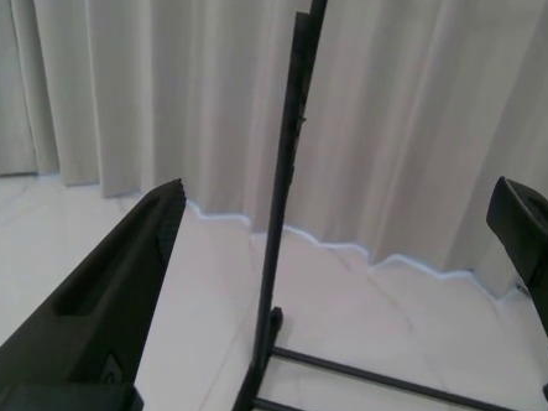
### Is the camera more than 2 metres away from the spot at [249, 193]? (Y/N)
N

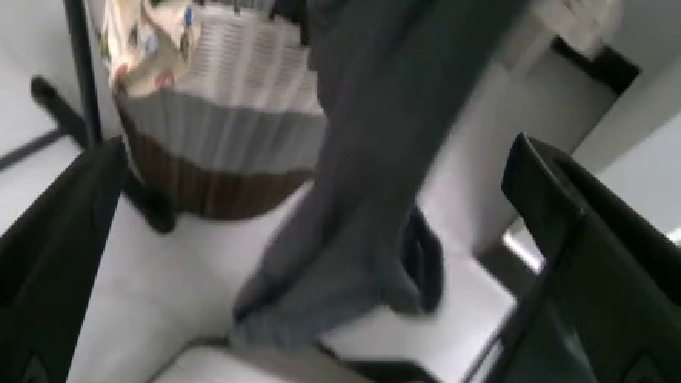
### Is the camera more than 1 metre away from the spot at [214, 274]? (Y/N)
N

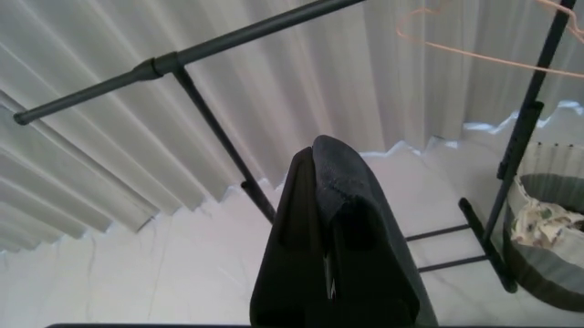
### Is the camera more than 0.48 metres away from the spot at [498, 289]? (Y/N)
Y

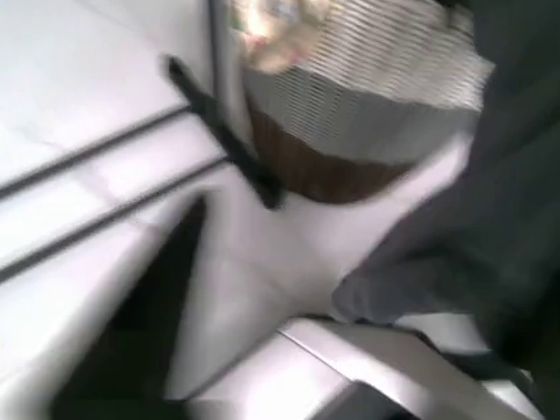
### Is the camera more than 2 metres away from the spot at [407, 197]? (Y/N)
N

